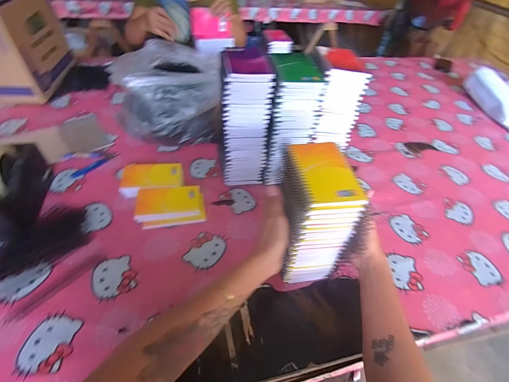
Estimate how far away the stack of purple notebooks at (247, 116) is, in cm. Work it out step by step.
Edge pixels: (248, 47), (246, 185)
True span: about 30.9 cm
Span in pixels = sqrt((248 - 246)^2 + (185 - 47)^2) = 138 px
Focal length: about 270 px
Distance = focal length * true span / span in pixels = 270 * 30.9 / 138 = 60.5 cm
